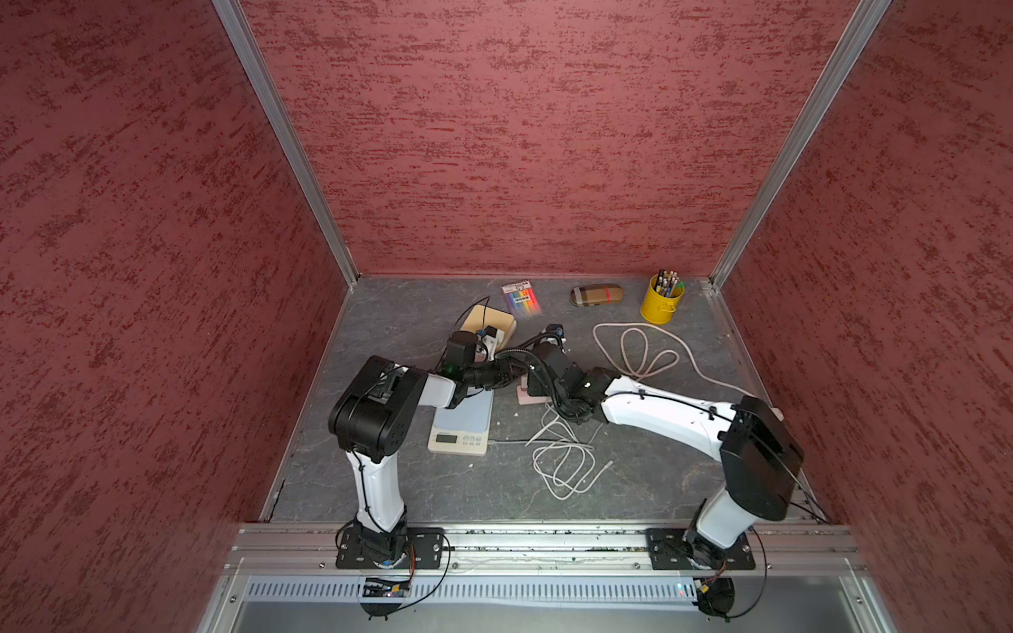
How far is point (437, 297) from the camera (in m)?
1.186
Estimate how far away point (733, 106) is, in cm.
86.3
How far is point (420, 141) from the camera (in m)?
0.918
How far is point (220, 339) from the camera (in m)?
0.718
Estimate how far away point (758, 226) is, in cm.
107.4
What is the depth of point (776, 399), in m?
0.999
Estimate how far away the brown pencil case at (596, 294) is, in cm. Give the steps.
Physical span: about 17.2 cm
Edge pixels: (569, 294), (624, 294)
Apparent span = 624 - 569 = 55 px
Focal length: about 380 px
Distance from the camera = focal length * physical span / apparent span = 380 * 17.2 / 55 = 118.8 cm
